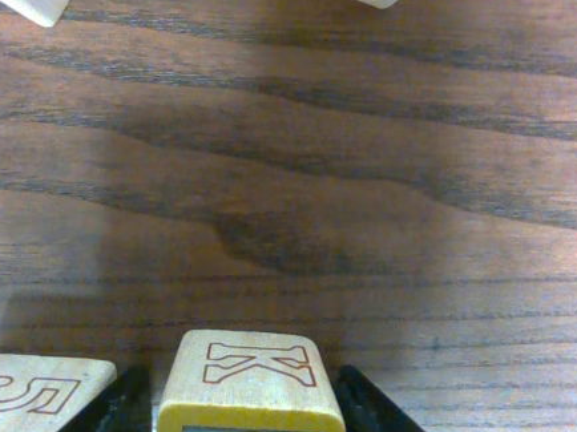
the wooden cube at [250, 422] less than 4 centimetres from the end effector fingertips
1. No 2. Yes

2. Yes

